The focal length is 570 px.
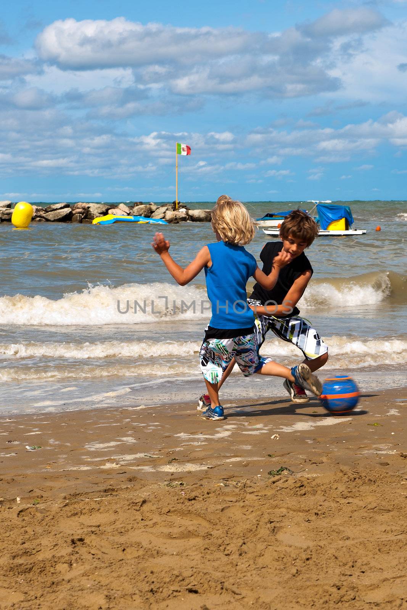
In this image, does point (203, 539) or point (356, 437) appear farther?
point (356, 437)

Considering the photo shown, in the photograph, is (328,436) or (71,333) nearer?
(328,436)

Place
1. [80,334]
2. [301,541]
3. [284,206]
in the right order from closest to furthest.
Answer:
[301,541]
[80,334]
[284,206]

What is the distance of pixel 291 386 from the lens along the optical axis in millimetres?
4945

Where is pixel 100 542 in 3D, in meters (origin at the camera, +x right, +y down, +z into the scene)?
(-0.45, 1.03, 2.49)

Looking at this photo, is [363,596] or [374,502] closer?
[363,596]

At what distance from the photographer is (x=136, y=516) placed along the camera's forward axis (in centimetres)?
273

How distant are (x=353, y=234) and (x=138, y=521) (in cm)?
3000

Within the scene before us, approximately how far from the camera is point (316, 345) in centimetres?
472

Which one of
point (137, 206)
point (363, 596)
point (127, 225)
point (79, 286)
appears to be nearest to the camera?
point (363, 596)

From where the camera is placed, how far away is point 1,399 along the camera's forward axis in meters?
5.59

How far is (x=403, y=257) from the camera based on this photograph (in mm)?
20297

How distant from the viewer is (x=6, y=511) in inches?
111

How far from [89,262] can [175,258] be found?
2.99 m

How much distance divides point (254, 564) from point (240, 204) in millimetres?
2679

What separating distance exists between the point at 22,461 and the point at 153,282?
10494 millimetres

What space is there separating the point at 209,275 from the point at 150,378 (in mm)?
2566

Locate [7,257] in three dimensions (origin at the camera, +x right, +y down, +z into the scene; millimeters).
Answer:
(-5913, -1429, 17234)

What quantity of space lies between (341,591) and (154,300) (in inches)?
398

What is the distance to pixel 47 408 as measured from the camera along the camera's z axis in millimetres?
5215

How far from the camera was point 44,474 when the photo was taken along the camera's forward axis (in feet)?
11.2

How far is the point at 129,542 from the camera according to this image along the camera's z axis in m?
2.48

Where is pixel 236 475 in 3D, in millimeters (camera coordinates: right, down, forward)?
(188, 983, 3289)
